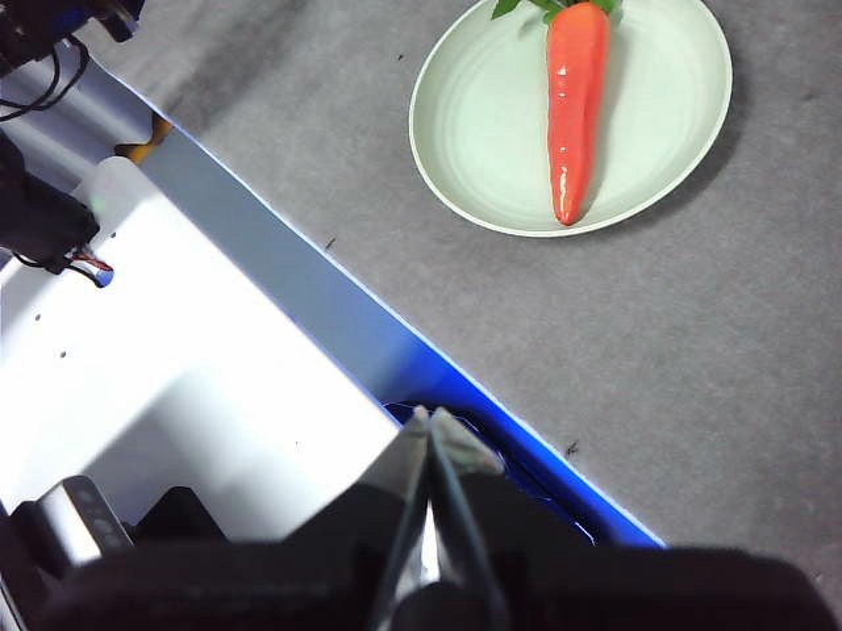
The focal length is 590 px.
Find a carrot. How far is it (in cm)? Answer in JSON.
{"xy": [580, 29], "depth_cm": 36.5}
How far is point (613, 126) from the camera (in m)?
0.38
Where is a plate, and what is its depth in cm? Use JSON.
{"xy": [478, 108], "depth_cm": 42.0}
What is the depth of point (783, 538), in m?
0.29
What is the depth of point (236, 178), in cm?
47.1
